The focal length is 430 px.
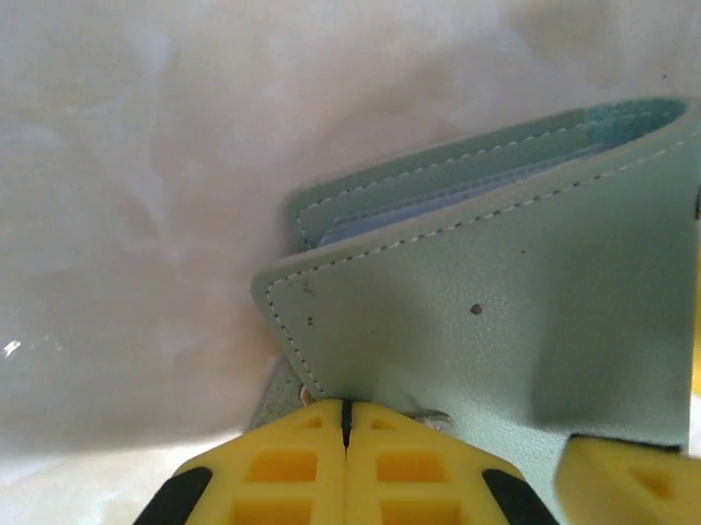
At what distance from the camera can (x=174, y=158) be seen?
0.233 ft

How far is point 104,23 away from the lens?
0.062 m

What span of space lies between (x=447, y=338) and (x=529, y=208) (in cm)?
2.7

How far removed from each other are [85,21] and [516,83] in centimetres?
7.6

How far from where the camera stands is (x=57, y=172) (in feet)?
0.218

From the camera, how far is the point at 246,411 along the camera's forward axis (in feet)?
0.308

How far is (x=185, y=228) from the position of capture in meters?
0.076

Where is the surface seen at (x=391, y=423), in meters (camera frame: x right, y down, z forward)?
(0.009, 0.029, 0.079)

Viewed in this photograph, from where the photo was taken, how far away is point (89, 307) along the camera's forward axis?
0.247 feet

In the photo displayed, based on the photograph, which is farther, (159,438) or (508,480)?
(159,438)

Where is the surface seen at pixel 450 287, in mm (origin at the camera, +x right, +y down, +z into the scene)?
(19, 4, 74)

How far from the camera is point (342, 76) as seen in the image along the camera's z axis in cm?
7.5

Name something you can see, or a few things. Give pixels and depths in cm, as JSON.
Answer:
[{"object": "card holder", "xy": [493, 328], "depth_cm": 7.8}]

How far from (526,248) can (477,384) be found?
29mm

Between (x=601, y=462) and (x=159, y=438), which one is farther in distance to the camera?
(x=159, y=438)

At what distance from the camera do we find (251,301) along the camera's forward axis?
8.5 centimetres

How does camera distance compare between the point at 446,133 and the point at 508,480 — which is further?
the point at 446,133
